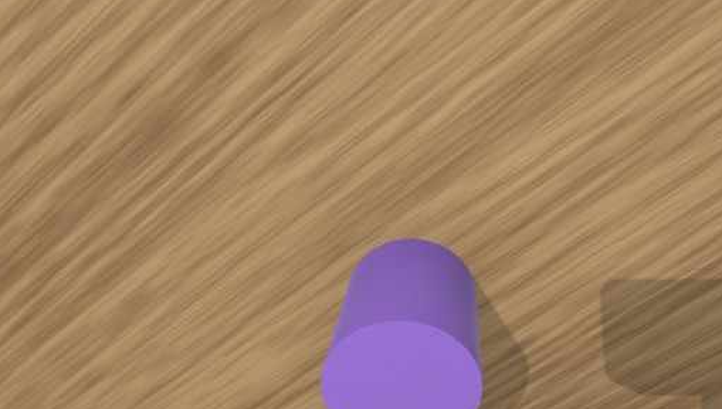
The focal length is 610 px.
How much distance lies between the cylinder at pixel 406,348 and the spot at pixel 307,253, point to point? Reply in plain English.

Roughly 5.6 centimeters in a straight line.

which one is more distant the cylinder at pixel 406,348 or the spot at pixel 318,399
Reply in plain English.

The spot at pixel 318,399 is more distant.

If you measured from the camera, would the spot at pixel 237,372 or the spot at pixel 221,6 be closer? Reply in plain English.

Closer: the spot at pixel 221,6

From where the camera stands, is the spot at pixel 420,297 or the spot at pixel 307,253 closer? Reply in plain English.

The spot at pixel 420,297, I think.

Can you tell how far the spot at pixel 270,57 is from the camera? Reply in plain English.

Roughly 16.9 centimeters.

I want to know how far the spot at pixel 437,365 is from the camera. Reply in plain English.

14.6 centimeters from the camera.

